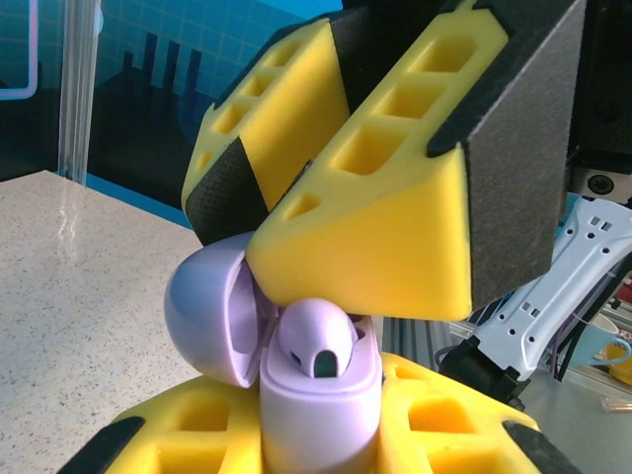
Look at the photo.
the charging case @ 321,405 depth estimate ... 5.5 cm
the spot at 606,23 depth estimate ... 8.3 cm
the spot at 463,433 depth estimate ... 6.3 cm
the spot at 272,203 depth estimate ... 10.1 cm
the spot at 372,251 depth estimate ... 6.2 cm
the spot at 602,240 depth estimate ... 36.2 cm
